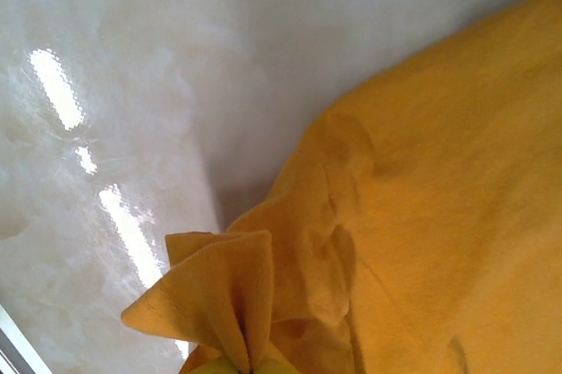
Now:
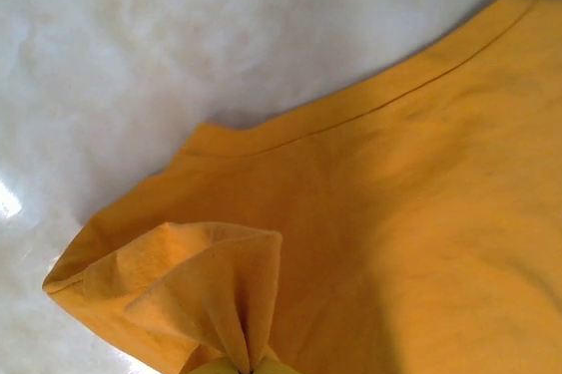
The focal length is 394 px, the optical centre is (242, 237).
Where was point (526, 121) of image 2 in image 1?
out of view
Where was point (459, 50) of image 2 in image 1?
out of view
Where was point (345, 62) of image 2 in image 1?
out of view
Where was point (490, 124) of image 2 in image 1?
out of view
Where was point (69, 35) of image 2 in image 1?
out of view
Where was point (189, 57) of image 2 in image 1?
out of view
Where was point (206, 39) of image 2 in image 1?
out of view
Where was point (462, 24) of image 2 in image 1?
out of view
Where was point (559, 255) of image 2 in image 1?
out of view
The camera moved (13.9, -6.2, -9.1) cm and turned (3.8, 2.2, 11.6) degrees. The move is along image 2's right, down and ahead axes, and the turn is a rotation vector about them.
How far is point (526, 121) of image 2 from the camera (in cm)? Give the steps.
In image 1: out of view, so can't triangulate
Depth by eye ≈ 22.1 cm
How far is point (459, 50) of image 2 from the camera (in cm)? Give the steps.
In image 1: out of view, so can't triangulate
Depth by eye ≈ 20.0 cm
